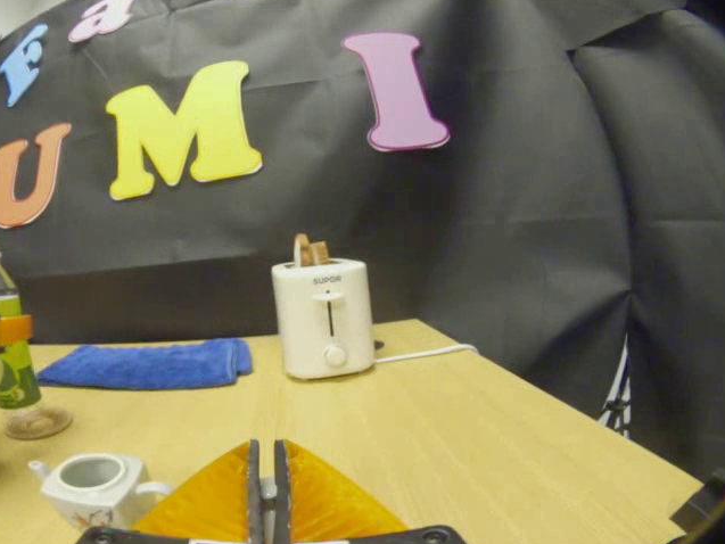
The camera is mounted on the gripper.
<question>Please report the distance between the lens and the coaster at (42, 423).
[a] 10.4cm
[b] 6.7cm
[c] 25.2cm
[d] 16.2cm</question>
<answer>c</answer>
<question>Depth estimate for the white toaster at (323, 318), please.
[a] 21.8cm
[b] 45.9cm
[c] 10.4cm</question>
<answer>b</answer>
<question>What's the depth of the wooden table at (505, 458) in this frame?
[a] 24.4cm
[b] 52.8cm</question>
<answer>a</answer>
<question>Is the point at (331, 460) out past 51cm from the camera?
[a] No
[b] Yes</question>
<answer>a</answer>
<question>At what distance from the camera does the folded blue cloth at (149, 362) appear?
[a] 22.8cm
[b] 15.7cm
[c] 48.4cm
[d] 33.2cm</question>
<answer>c</answer>
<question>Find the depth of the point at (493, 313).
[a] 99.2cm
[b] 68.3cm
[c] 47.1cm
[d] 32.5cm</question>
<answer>b</answer>
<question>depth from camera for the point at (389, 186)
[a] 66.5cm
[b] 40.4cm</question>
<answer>a</answer>
